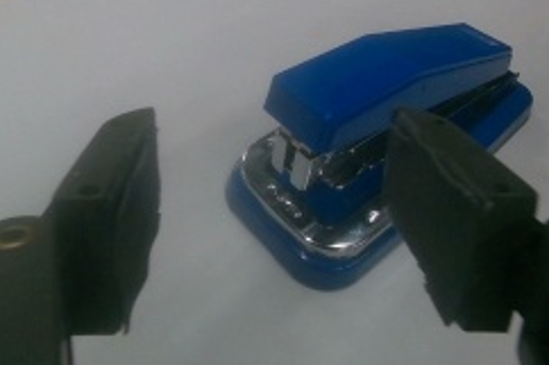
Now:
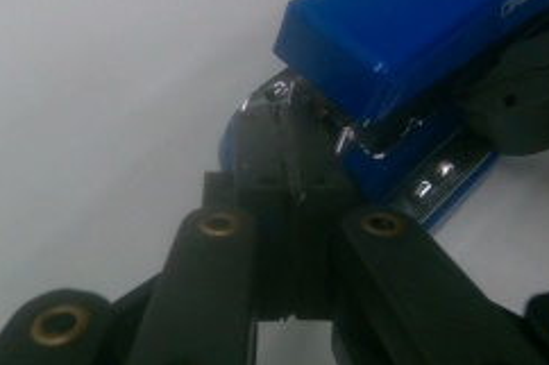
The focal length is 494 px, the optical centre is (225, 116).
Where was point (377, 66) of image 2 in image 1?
[327, 116]
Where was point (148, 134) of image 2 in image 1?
[171, 173]
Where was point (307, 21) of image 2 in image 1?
[285, 87]
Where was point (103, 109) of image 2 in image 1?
hidden
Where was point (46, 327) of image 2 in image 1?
on the gripper
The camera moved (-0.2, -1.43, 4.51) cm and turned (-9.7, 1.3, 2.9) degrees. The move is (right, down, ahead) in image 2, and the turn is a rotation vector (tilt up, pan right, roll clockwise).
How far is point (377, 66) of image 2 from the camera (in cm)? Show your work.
Match in image 1: (327, 116)
Lens distortion: small
With the camera's turn undone = (327, 116) rotated by (9.7, -1.3, -2.9) degrees = (315, 27)
Disparity in x = 315 − 377 = -62 px
Pixels from centre = 315 − 225 = 90 px
Depth = (focal length × move right − pixels from centre × move ahead) ÷ disparity = (494 × (-0.2) − 90 × 4.51) ÷ (-62) = (-98.8 − 405.9) ÷ (-62) = -504.7 ÷ (-62) = 8.1 cm
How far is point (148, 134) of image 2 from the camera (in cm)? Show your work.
Match in image 1: (171, 173)
Lens distortion: small
With the camera's turn undone = (171, 173) rotated by (9.7, -1.3, -2.9) degrees = (161, 92)
Disparity in y = 92 − 134 = -42 px
Pixels from centre = 92 − 116 = -24 px
Depth = (focal length × move down − pixels from centre × move ahead) ÷ disparity = (494 × (-1.43) − (-24) × 4.51) ÷ (-42) = (-706.42 − (-108.24)) ÷ (-42) = -598.18 ÷ (-42) = 14.2 cm
